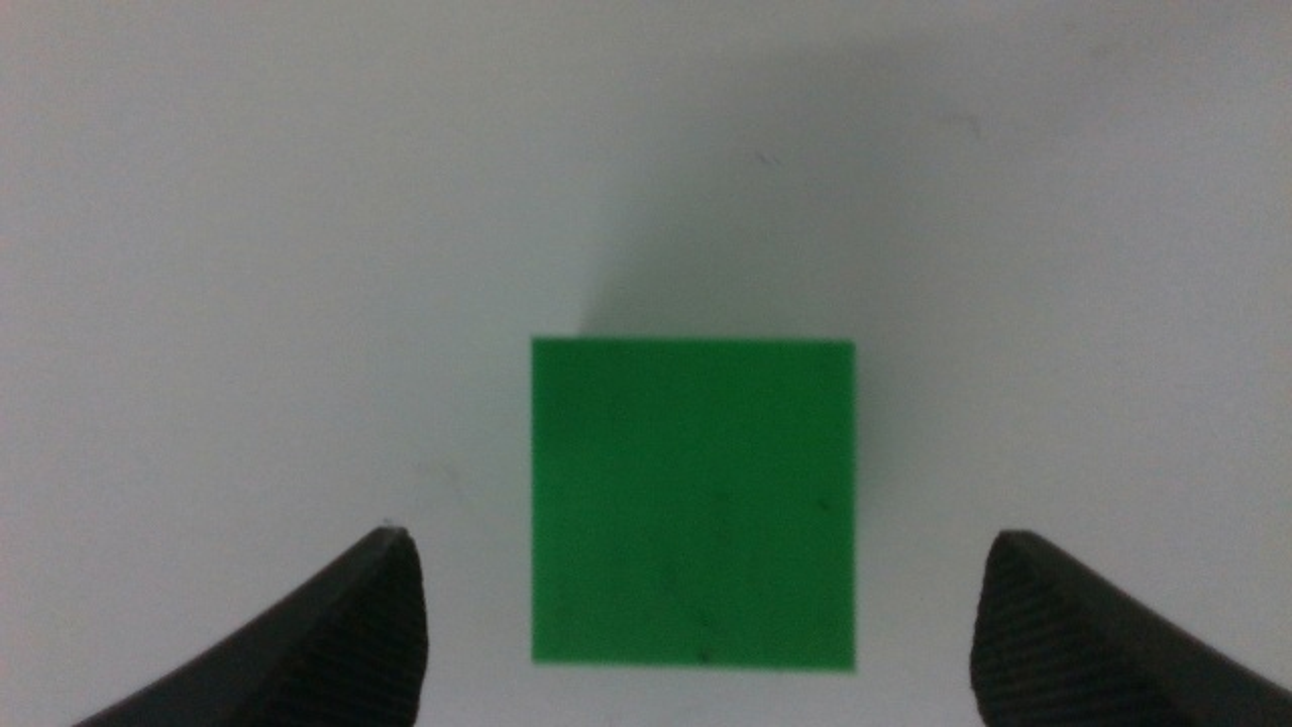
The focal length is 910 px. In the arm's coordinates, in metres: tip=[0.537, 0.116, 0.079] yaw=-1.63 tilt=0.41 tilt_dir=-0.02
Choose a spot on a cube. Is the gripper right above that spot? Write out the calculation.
Cube: pixel (691, 501)
Where the gripper would land: (686, 594)
Offset right in the image ≈ 0.001 m
Offset up in the image ≈ 0.013 m
Image right, in the arm's axes = (cos(yaw), sin(yaw)) = (cos(-1.63), sin(-1.63)) = (-0.059, -0.998)
Image up, in the arm's axes = (-sin(yaw), cos(yaw)) = (0.998, -0.059)
Move = offset right * image right + offset up * image up = 0.001 * (-0.059, -0.998) + 0.013 * (0.998, -0.059) = (0.013, -0.002) m
Target = tip + move = (0.537, 0.116) + (0.013, -0.002) = (0.550, 0.114) m
Distance to move = sqrt(0.013^2 + (-0.002)^2) = 0.013 m
Lined up (within 0.02 m)? 0.013 < 0.02, so yes
